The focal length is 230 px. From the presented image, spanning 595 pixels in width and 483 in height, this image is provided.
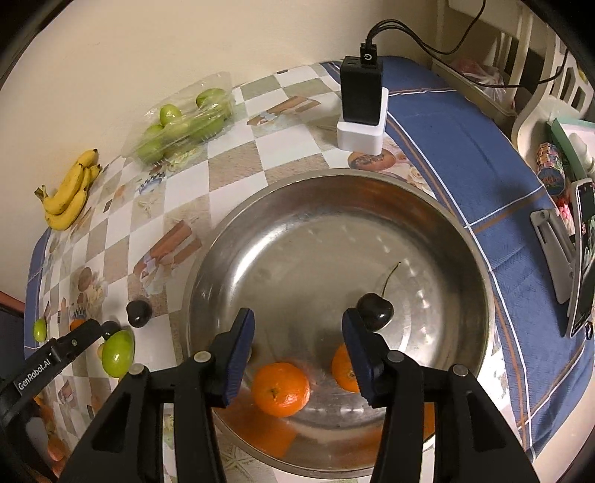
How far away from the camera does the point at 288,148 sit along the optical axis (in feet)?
0.798

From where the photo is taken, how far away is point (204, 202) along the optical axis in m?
0.237

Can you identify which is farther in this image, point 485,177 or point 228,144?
point 228,144

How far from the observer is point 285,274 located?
18.9 centimetres

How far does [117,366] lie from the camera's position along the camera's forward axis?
160 millimetres

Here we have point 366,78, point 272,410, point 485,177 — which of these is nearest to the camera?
point 272,410

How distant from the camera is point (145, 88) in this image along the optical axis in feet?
0.888

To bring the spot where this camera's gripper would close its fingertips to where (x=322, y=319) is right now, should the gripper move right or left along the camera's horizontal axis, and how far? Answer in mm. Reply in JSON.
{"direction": "right", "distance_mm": 19}

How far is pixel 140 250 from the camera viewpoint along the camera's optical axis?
234mm

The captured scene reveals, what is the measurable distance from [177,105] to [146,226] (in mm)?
228

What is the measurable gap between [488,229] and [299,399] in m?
0.225

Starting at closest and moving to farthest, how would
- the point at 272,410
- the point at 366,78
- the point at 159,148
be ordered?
the point at 272,410, the point at 366,78, the point at 159,148

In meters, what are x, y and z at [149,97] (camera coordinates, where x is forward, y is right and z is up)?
(0.290, -0.283, 0.305)

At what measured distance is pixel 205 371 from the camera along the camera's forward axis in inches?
2.66

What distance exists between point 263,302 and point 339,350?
0.075m

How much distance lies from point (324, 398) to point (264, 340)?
6.7 centimetres

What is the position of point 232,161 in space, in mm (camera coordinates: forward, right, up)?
(253, -78, 115)

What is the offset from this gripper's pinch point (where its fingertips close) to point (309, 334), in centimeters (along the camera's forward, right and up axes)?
(4.0, 0.9, -2.5)

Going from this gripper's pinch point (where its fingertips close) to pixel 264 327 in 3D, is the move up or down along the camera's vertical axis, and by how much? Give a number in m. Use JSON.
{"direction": "down", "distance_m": 0.022}

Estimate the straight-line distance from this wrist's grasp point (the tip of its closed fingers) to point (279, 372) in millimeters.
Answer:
44

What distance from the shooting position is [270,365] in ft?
0.480

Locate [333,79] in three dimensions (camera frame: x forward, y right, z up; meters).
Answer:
(0.291, 0.061, 0.291)

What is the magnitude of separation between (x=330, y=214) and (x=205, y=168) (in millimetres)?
175

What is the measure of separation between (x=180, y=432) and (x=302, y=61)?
502mm

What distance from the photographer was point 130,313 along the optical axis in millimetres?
182

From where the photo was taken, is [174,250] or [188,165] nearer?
[174,250]

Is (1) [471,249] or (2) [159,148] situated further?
(2) [159,148]
